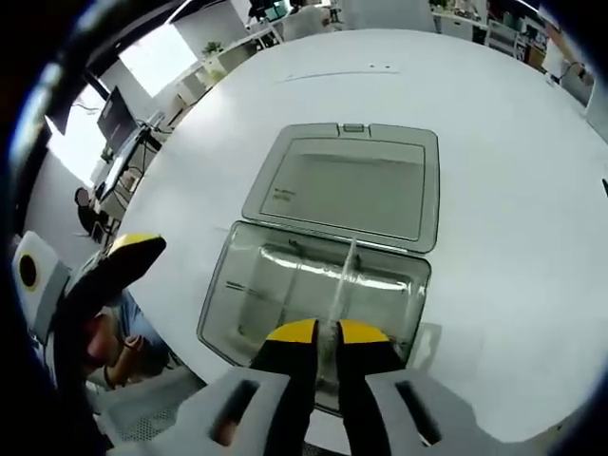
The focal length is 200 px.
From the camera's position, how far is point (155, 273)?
252mm

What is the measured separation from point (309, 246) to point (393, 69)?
1.321 ft

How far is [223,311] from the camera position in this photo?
16.3cm

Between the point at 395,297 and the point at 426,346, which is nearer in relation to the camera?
the point at 426,346

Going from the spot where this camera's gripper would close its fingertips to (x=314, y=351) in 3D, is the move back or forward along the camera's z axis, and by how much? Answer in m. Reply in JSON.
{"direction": "back", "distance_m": 0.052}

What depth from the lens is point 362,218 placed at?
6.01 inches

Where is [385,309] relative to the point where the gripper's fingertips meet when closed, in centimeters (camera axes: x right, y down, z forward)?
(4.1, 0.7, 2.1)

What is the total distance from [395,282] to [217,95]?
2.551ft

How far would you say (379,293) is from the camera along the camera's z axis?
0.156m

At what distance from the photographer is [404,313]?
0.470 ft

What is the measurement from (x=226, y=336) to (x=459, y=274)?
223 millimetres

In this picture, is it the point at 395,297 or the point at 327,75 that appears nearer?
the point at 395,297

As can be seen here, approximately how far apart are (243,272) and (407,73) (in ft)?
1.447

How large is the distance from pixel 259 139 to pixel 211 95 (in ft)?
1.861

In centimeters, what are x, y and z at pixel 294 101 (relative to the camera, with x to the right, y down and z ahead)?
(-4.9, -24.6, 31.5)

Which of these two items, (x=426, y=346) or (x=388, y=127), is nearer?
(x=426, y=346)

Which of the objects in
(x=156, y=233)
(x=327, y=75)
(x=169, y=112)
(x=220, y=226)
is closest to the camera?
(x=220, y=226)

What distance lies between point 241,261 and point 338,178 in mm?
120

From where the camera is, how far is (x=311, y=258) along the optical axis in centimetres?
18.3

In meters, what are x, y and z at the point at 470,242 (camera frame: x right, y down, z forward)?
(0.137, 0.010, 0.147)

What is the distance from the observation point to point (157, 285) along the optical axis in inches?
9.43

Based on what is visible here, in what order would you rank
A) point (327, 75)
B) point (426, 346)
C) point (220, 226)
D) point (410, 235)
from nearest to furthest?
point (426, 346) → point (410, 235) → point (220, 226) → point (327, 75)

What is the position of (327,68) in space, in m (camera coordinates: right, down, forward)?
(0.014, -0.381, 0.352)

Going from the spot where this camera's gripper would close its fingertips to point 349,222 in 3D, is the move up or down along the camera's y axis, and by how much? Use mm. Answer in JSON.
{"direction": "up", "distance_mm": 63}

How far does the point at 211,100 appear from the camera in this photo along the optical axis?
516 mm

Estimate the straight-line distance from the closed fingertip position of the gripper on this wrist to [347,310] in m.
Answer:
0.033

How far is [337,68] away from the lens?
34.1 centimetres
